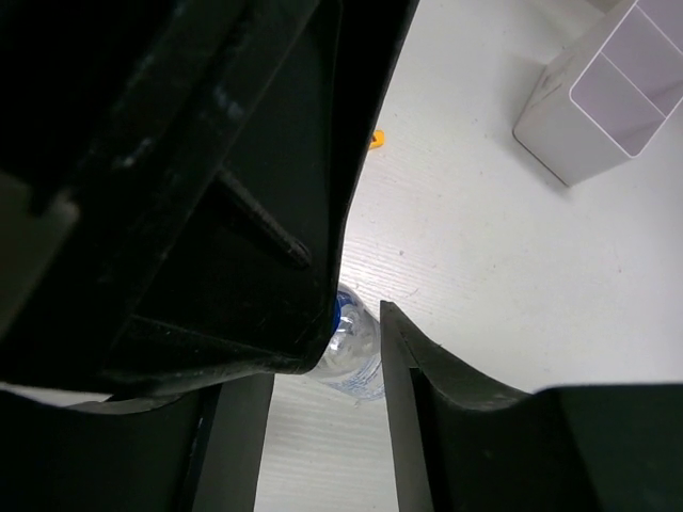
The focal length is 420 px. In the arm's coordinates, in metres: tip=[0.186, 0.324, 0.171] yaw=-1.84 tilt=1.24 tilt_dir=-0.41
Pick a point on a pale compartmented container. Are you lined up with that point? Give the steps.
Pale compartmented container: pixel (603, 98)
Where the gripper would land, going straight down: (254, 358)
Offset right in the image ≈ 0.309 m
Offset up in the image ≈ 0.249 m
Image right, in the arm's axes = (cos(yaw), sin(yaw)) = (cos(-1.84), sin(-1.84)) = (-0.266, -0.964)
Image up, in the arm's axes = (-sin(yaw), cos(yaw)) = (0.964, -0.266)
Move = offset right × image right + offset up × image up = 0.309 × (-0.266, -0.964) + 0.249 × (0.964, -0.266) = (0.158, -0.364) m
Target = tip + move = (0.186, 0.324) + (0.158, -0.364) = (0.344, -0.040) m
Length of the move = √(0.158² + (-0.364)²) = 0.397 m
Lined up (within 0.02 m)? 0.397 ≥ 0.02, so no
